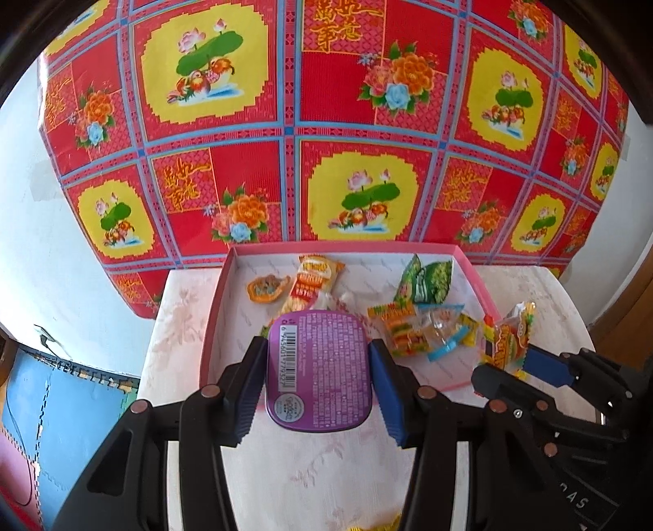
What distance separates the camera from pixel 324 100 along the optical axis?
170mm

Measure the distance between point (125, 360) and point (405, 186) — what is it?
73.8 cm

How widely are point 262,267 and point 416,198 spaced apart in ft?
0.629

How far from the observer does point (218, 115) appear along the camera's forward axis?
0.170m

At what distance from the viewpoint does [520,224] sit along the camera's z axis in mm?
265

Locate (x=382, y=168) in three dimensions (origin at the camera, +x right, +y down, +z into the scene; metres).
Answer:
(0.064, -0.106, 0.219)

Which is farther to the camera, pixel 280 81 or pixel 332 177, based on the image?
pixel 332 177

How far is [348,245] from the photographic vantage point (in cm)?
28.2

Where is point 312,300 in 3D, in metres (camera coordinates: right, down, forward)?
(-0.003, 0.020, 0.230)

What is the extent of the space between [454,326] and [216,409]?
0.206 metres

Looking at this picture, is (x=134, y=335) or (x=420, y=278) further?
(x=134, y=335)

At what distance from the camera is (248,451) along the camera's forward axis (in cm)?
15.4

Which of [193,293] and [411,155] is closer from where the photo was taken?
[411,155]

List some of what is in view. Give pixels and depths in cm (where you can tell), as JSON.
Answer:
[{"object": "long orange-and-yellow packet", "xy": [311, 281], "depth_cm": 24.6}, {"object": "blue floor mat", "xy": [60, 408]}, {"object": "burger gummy packet", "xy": [508, 339], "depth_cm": 10.7}, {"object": "small round orange packet", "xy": [265, 288], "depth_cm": 24.5}, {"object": "pale marbled bench", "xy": [318, 470], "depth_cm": 14.8}, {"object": "shallow pink box", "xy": [213, 326], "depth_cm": 20.6}]

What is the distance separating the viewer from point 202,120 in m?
0.170

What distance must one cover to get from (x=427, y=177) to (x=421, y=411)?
0.752ft

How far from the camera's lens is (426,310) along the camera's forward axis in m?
0.232

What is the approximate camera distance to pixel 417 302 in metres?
0.250
